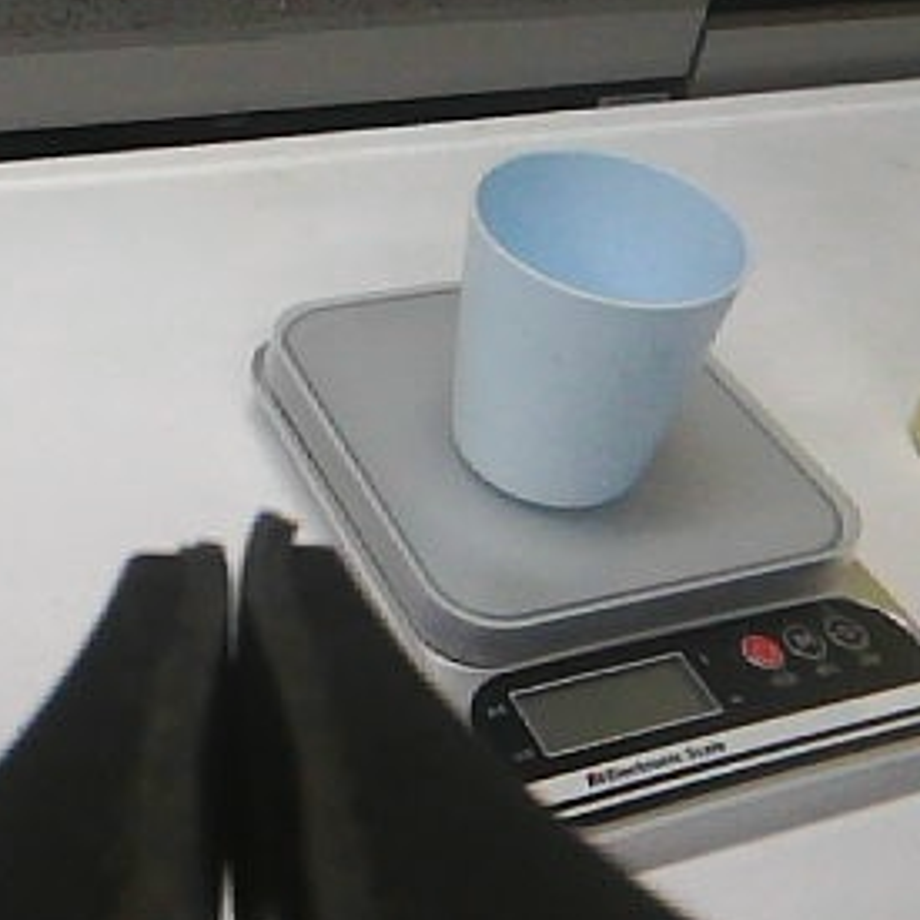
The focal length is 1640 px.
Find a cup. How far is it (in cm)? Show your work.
Location: (603, 265)
Endpoints: (554, 507), (624, 159)
Size in the image = sqrt((624 - 554)^2 + (507 - 159)^2) = 355 px
Real size ≈ 10.1 cm
Depth = focal length * real size / size in the image = 1640 * 10.1 / 355 = 46.7 cm
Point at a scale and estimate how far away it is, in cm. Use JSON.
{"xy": [684, 660], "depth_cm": 44.9}
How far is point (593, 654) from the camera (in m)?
0.446
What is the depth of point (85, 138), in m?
0.680
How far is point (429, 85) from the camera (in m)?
0.722
